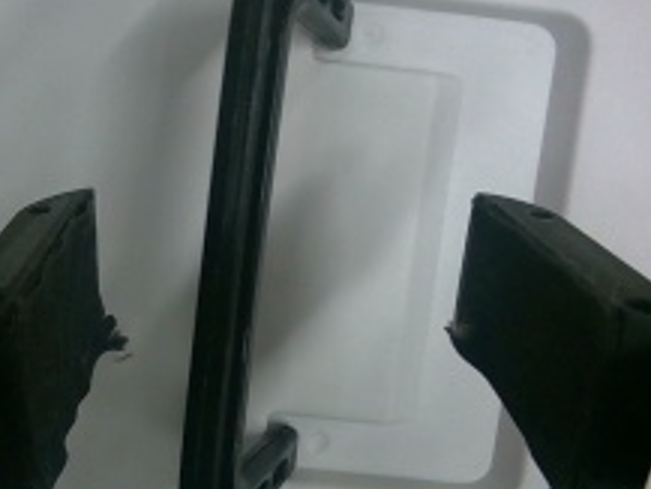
What's the distance from my viewpoint to the spot at (622, 157)? [cm] about 15.8 cm
What's the z-distance of the spot at (628, 328) from the camera? [cm] about 7.5 cm
In terms of depth, which comes first from the camera: the lid seen at (82, 40) or the handle seen at (238, 265)? the handle
